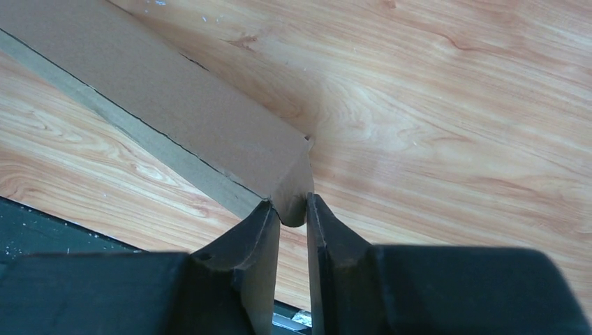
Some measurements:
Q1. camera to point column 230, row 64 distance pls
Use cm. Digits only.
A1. 24

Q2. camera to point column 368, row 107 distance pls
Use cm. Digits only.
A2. 23

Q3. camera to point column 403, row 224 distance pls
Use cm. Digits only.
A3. 24

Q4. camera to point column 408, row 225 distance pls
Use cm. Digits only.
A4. 24

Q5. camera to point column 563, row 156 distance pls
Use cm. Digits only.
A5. 22

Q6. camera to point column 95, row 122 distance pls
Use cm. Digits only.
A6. 26

